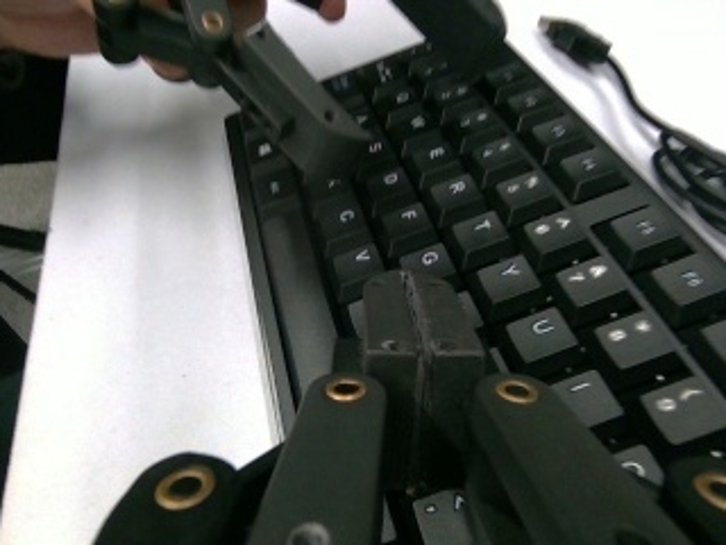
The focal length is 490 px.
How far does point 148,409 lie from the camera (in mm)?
160

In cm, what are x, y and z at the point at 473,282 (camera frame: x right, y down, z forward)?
(3.2, 0.3, 14.5)

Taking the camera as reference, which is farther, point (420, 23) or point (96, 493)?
point (420, 23)

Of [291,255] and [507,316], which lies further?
[291,255]

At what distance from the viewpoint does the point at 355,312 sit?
146mm

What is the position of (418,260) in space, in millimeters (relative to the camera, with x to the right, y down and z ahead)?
(17, -4, 151)

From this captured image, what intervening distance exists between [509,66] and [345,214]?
94mm

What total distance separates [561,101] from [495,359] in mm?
109

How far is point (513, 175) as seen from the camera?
6.58 inches

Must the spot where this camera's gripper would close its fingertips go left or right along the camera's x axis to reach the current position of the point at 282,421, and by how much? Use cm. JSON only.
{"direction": "left", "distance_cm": 2.8}

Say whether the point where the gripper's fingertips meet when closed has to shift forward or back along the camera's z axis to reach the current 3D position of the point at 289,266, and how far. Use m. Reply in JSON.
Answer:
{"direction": "forward", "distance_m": 0.050}

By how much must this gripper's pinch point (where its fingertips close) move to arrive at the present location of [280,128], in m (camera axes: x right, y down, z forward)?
(-0.029, -0.045, 0.017)

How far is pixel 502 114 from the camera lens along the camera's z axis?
18.5 centimetres

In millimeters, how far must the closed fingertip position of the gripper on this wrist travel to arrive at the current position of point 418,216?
56

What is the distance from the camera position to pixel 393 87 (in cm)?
20.6

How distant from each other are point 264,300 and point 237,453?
0.05m

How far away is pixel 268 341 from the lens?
15.0 centimetres

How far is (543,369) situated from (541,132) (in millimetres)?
87

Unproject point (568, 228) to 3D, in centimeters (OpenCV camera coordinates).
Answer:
(6.0, -1.3, 14.6)

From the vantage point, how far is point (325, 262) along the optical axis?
0.17 m

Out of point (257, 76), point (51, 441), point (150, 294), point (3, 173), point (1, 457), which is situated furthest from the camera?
point (3, 173)

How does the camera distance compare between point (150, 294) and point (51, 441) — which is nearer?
point (51, 441)

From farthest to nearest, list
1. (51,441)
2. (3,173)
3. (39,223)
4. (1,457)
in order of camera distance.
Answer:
(3,173) > (39,223) > (1,457) > (51,441)

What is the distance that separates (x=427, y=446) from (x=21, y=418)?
0.527ft

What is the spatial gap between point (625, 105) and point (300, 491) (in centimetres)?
21.2

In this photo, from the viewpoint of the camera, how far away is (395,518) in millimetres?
112

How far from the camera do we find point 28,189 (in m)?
1.33
